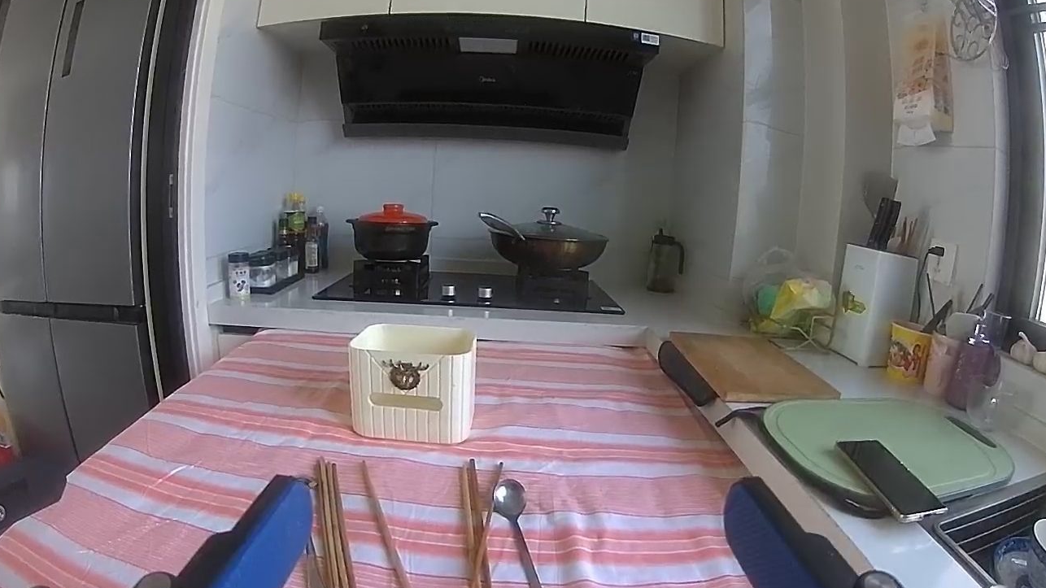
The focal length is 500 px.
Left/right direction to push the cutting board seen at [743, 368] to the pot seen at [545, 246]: left.
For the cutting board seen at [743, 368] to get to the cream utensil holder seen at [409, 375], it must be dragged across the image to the left.
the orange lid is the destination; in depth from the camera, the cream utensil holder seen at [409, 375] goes farther
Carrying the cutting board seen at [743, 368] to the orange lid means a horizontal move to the left in the frame.
